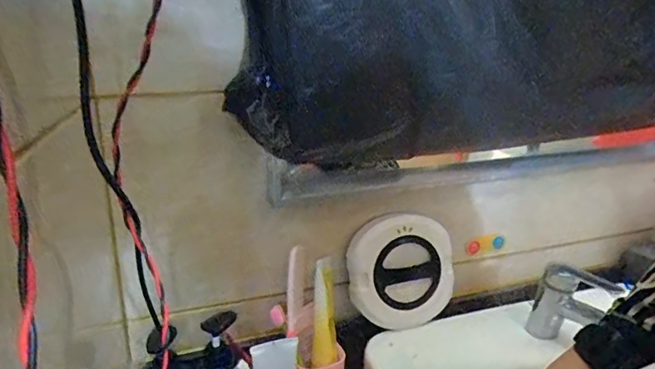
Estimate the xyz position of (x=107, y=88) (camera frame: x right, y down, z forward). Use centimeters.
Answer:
(-27.9, -12.2, 62.5)

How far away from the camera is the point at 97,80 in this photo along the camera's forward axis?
595 millimetres

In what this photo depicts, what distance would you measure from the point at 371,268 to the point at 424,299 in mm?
102

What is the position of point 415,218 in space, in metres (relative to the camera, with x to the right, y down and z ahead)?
(0.130, 0.051, 0.732)

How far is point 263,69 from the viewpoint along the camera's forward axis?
1.950 feet

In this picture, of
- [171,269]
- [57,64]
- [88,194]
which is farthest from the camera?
[171,269]

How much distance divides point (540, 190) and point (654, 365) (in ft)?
1.76

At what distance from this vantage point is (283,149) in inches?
24.83

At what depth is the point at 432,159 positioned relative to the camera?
737 mm

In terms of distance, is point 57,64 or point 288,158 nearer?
point 57,64

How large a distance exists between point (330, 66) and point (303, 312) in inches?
13.26

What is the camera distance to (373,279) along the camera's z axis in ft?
2.36

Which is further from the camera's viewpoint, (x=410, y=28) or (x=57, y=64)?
(x=410, y=28)

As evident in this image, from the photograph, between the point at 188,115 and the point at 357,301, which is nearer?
the point at 188,115

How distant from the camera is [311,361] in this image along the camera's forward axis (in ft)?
2.30

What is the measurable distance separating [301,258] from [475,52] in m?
0.40

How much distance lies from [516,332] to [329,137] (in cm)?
40.5

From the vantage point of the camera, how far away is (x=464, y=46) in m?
0.73

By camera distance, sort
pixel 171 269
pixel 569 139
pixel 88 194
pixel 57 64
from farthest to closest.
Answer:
pixel 569 139 → pixel 171 269 → pixel 88 194 → pixel 57 64

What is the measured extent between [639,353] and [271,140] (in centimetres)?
43.2

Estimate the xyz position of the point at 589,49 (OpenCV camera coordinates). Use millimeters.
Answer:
(421, -217, 790)

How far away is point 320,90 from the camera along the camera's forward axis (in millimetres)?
639

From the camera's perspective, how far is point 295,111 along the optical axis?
0.63 metres
